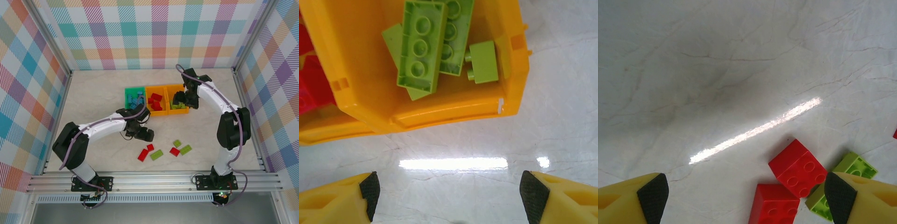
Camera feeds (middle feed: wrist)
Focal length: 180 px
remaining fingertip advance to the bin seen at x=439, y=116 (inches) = 3.0
